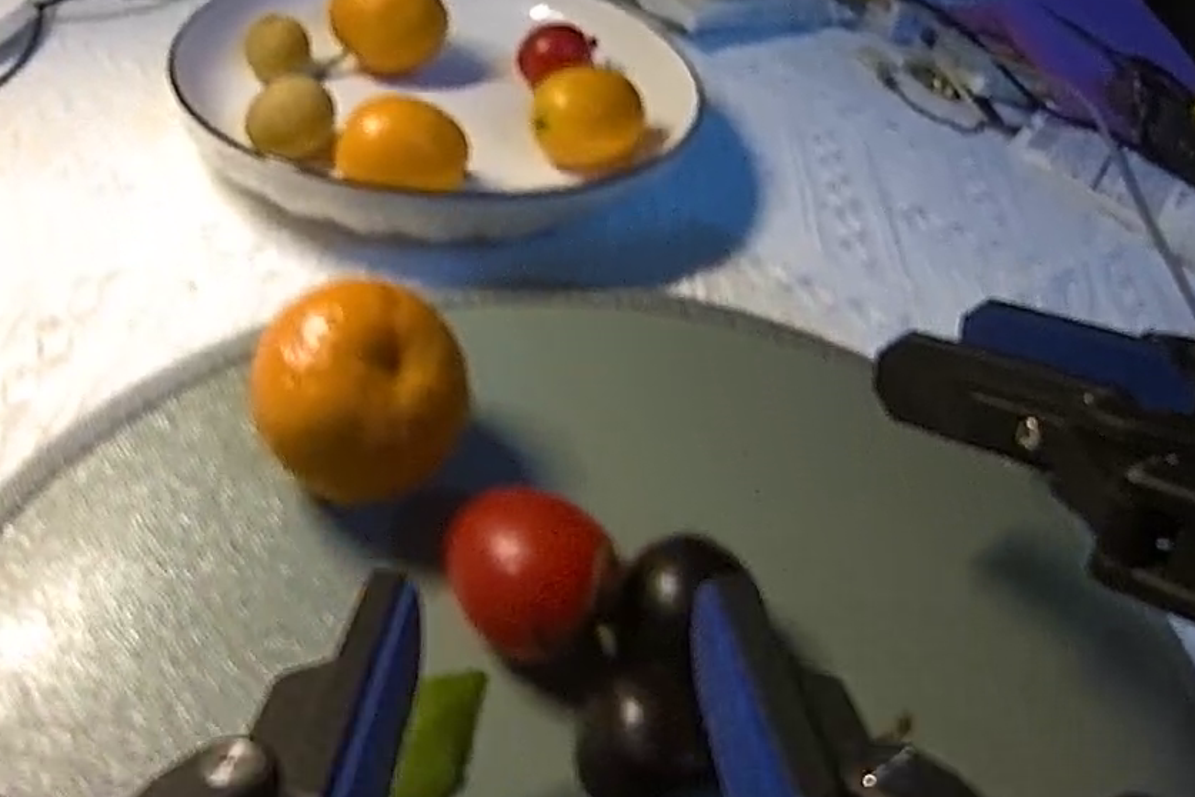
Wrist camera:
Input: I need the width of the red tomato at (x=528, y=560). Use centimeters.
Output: 3.1 centimeters
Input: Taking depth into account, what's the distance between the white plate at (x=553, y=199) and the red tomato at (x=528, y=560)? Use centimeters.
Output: 11.0 centimeters
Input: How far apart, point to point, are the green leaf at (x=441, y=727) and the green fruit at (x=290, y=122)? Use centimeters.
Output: 17.3 centimeters
